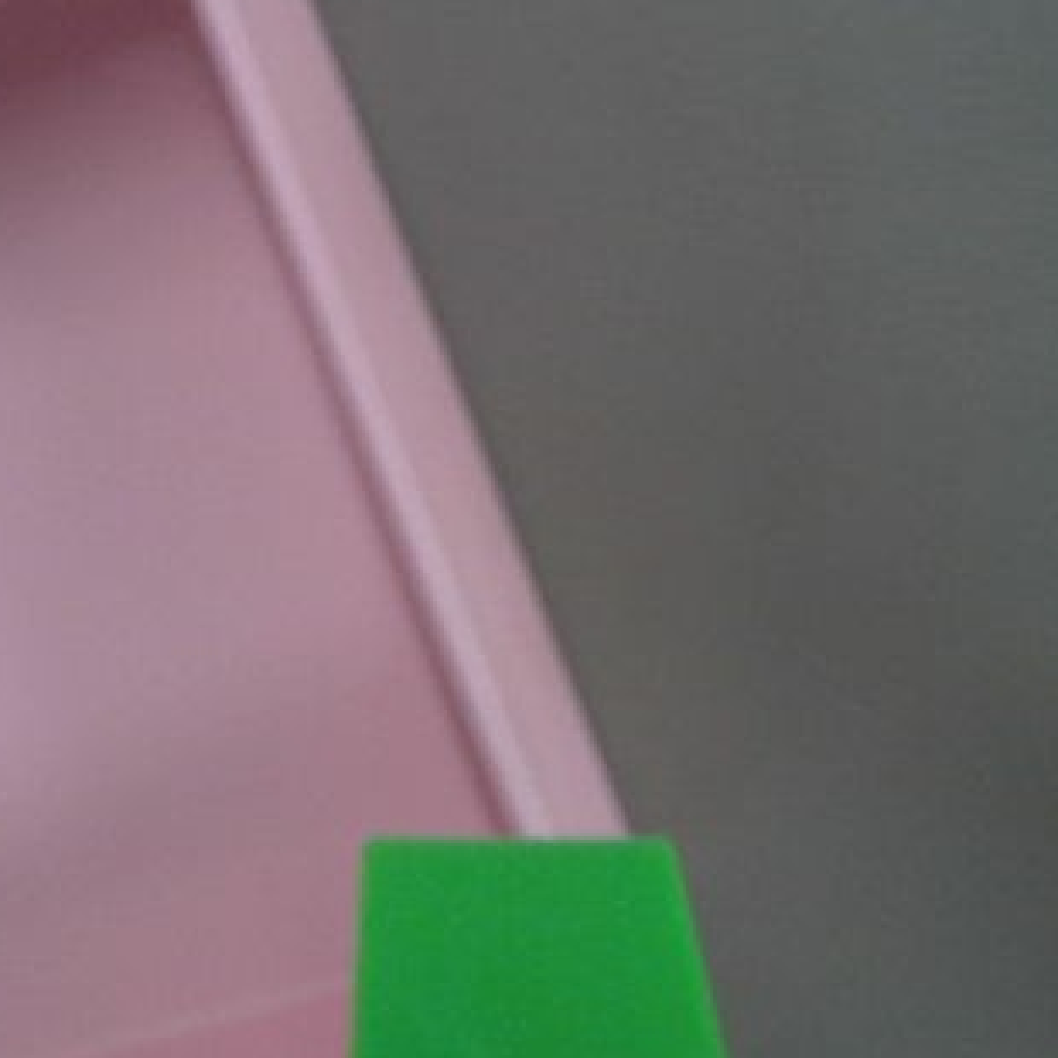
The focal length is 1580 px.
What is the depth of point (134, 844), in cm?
34.3
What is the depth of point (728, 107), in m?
0.31
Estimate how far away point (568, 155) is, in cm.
31.5
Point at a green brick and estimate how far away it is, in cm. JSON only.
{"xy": [537, 1011], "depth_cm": 13.4}
